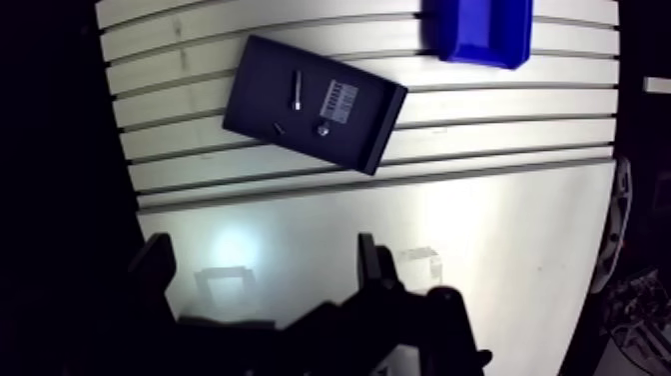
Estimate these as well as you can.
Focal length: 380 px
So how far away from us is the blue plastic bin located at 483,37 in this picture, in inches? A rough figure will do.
18 in.

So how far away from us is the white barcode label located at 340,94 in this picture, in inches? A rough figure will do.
19 in.

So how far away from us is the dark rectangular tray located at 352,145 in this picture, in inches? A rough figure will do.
20 in.

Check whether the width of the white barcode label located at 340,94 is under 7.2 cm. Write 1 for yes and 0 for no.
1

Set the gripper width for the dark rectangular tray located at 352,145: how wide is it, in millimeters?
128 mm.

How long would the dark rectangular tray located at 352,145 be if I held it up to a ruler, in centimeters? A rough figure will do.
21 cm.

